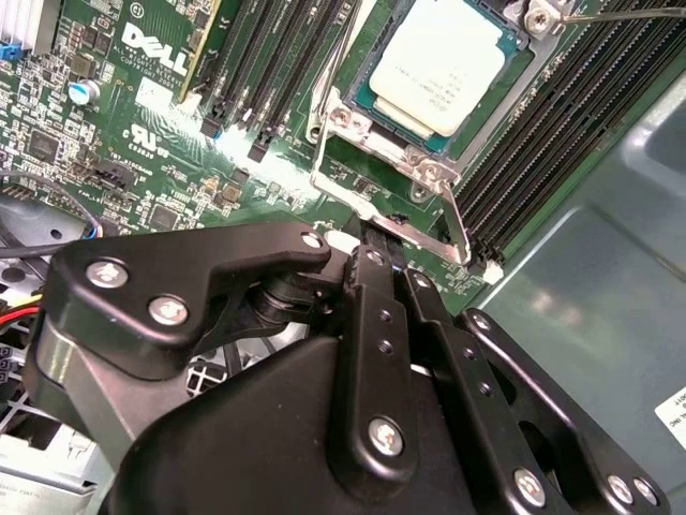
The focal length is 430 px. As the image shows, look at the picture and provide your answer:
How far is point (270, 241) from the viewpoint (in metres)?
0.104

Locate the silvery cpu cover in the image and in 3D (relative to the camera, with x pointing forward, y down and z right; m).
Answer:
(369, 149), at (0.183, -0.046, 0.012)

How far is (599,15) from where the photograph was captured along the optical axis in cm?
14.2

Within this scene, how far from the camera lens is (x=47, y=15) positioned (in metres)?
0.156

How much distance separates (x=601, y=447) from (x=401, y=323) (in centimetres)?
4.9

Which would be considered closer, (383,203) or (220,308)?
(220,308)

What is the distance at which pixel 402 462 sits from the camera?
6.1 centimetres

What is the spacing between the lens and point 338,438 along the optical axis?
63mm

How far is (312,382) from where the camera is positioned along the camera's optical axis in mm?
75

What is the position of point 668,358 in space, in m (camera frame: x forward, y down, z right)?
(0.133, 0.033, 0.104)

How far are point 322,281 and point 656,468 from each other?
112mm

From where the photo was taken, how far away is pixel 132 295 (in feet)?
0.226

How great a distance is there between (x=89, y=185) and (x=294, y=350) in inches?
6.55

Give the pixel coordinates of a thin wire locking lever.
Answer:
(334, 73)

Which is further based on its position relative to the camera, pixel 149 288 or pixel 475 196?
pixel 475 196

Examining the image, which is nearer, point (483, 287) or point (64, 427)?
point (64, 427)

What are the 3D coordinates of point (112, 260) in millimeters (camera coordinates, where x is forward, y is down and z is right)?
(74, 1, -40)

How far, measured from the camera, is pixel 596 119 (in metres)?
0.182

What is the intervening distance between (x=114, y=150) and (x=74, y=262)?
14.1 cm
